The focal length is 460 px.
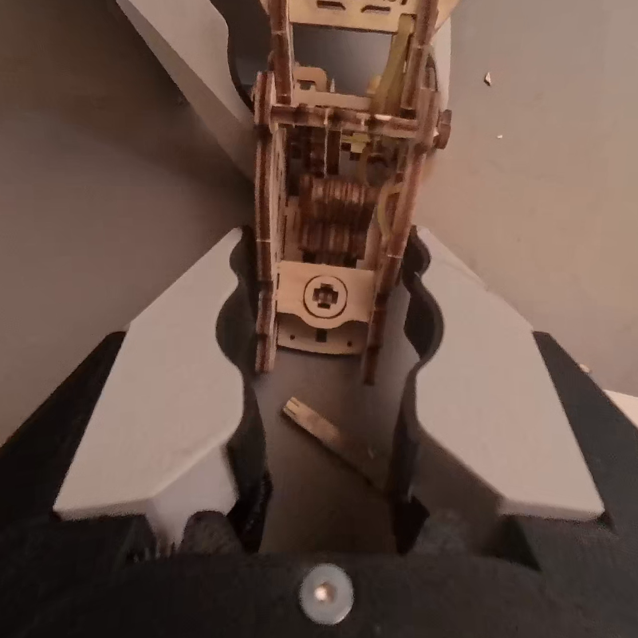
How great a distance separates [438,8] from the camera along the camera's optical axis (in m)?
0.097

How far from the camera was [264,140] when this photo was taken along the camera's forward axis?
10.8 centimetres

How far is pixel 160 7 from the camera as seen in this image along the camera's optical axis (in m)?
0.109

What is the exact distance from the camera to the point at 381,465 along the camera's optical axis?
14.0 centimetres

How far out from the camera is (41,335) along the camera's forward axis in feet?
0.490

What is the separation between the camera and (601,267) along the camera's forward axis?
15.3 centimetres

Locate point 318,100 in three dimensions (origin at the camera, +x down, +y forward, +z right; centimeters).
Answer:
(-5.7, 11.5, 0.0)

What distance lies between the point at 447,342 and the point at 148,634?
2.50 inches

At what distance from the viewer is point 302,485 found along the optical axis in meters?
0.143

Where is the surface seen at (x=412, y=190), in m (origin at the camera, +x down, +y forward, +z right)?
(-0.032, 0.110, 0.023)

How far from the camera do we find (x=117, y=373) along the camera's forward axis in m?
0.084

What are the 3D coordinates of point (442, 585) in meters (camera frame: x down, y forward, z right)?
(0.029, 0.053, 0.014)

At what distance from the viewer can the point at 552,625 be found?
0.050m
